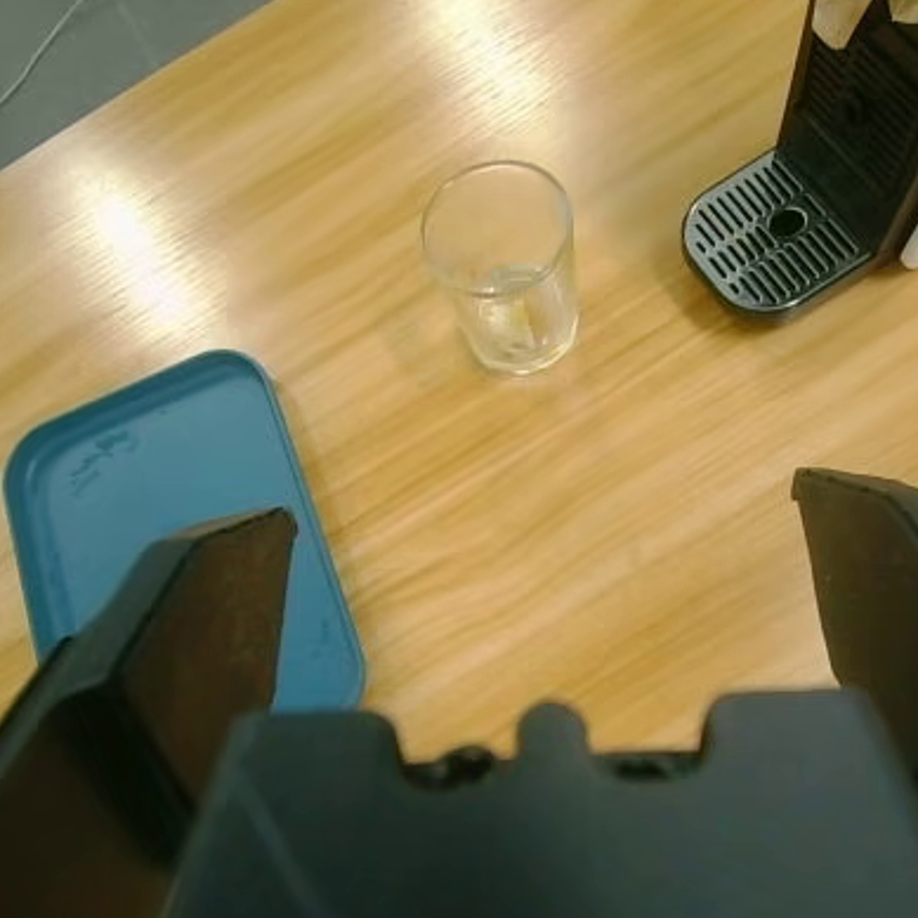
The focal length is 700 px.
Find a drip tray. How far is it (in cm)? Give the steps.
Pixel: (768, 244)
Endpoints: (716, 185), (814, 297)
Span in the image = √((814 - 716)² + (297 - 185)²) = 149 px
True span ≈ 8.2 cm
Distance = focal length · true span / span in the image = 700 · 8.2 / 149 = 38.5 cm
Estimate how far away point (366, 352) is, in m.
0.41
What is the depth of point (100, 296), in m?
0.44
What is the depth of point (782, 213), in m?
0.37
